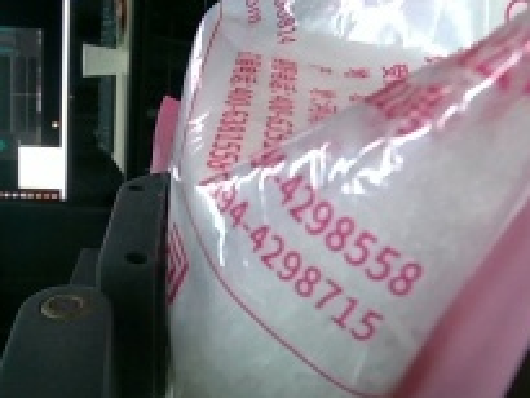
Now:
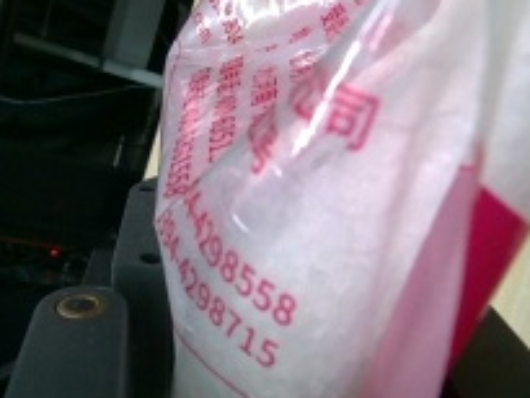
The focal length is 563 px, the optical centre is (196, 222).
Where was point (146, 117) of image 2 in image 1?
hidden
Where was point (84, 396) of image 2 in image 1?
on the gripper
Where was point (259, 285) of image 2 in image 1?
moved
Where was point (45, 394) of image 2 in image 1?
on the gripper
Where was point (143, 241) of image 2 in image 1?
on the gripper
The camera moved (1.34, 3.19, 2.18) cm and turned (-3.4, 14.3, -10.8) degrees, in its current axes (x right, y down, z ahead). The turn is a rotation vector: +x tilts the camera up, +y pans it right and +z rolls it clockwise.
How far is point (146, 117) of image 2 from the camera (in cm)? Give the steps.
Match in image 1: hidden, so can't triangulate
Depth by eye: about 213.5 cm
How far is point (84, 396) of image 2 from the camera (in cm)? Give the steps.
Match in image 1: it moves with the camera, so can't triangulate
Depth by eye: about 6.2 cm
